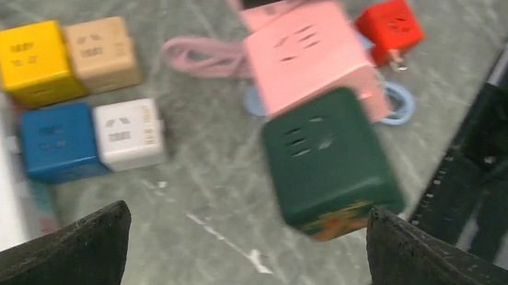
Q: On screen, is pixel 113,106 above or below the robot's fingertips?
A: above
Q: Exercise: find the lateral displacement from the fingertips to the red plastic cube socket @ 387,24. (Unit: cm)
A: right 14.7 centimetres
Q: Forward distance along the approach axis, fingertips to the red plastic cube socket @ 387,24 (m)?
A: 0.339 metres
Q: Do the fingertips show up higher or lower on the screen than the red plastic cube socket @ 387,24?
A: lower
